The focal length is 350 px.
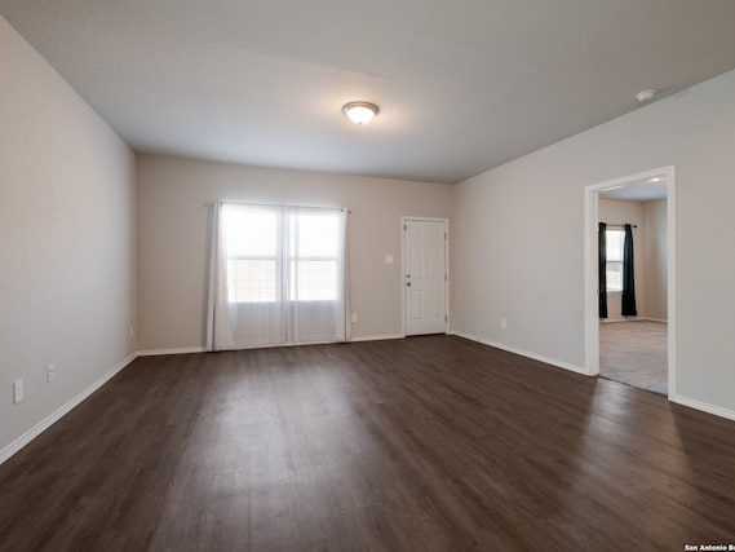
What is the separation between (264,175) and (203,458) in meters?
4.05

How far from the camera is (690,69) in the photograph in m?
2.51

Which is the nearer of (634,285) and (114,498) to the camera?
(114,498)

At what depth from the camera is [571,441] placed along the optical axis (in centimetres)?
226

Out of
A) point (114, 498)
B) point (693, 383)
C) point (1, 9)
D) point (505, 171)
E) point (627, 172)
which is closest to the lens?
point (114, 498)

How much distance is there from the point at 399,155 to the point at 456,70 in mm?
2046

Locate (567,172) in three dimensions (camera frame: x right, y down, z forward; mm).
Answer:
(2349, -1208, 3953)

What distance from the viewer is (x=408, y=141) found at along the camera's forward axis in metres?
4.14

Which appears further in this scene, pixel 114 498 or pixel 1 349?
pixel 1 349

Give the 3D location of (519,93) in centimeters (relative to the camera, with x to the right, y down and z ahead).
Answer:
(133, -158, 296)

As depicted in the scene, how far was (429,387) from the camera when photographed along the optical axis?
3.38 m

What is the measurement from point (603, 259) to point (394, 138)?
19.4ft

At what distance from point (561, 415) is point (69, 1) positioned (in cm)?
423

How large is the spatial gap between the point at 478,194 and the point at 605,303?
4325 mm

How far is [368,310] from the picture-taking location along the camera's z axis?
18.9 feet

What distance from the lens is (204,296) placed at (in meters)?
4.99

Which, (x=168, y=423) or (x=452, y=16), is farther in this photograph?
(x=168, y=423)

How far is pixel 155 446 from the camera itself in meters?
2.32

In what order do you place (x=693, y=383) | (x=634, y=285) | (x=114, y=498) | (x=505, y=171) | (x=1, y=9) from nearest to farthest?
1. (x=114, y=498)
2. (x=1, y=9)
3. (x=693, y=383)
4. (x=505, y=171)
5. (x=634, y=285)

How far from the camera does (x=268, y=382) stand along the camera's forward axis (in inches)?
143

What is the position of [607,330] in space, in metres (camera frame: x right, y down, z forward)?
(4.61, 1.04, 6.43)

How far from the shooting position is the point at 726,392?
2.57 metres

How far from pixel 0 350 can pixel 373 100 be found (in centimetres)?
317
